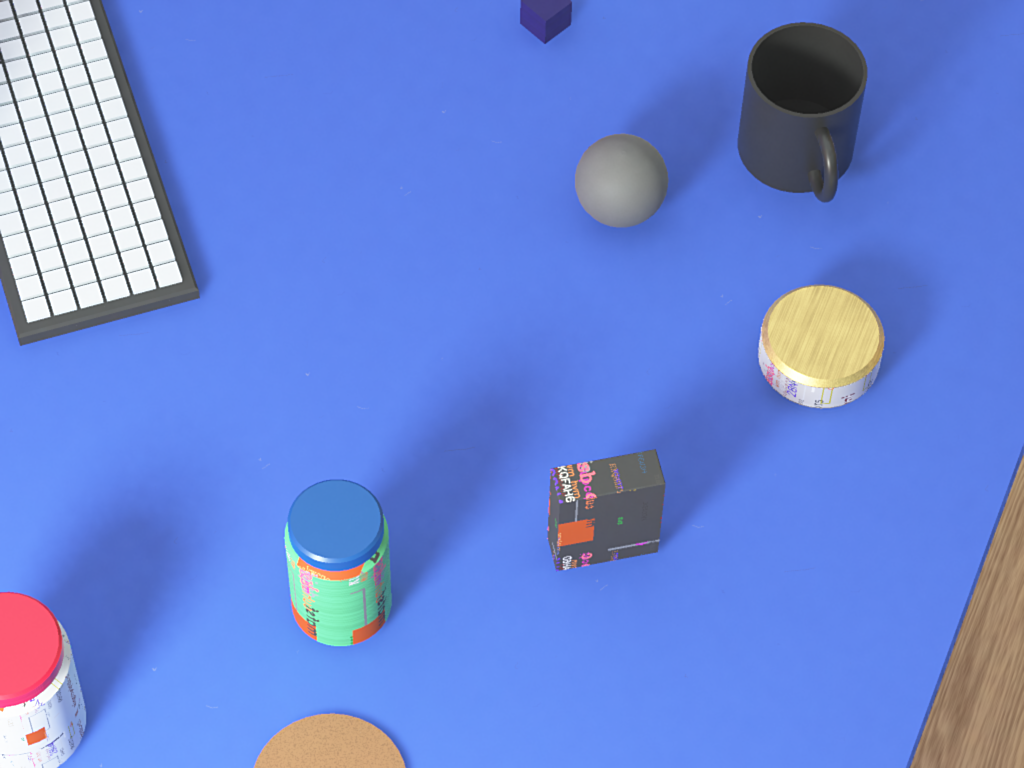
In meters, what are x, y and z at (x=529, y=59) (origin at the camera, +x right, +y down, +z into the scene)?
(0.013, -0.242, 2.241)

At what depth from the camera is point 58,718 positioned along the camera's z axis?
1880 millimetres

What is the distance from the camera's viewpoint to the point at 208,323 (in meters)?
2.113

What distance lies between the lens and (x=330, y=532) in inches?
74.49

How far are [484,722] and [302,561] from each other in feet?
0.544

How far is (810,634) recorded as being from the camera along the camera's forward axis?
6.529 feet

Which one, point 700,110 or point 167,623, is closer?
point 167,623

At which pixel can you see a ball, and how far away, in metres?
(621, 180), 2.109 metres

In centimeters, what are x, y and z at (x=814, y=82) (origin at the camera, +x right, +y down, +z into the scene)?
(22.1, -22.1, 219.9)

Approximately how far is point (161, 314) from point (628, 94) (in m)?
0.387

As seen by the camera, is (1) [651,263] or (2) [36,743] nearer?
(2) [36,743]

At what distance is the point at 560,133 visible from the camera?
220.5 centimetres

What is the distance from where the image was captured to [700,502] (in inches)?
80.39

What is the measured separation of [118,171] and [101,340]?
0.136 meters

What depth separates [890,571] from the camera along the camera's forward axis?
79.36 inches

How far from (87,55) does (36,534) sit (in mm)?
394

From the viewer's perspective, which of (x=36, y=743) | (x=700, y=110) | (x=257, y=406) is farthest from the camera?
(x=700, y=110)

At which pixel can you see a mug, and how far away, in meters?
(802,86), 2.206 meters

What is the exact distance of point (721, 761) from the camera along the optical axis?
1940mm
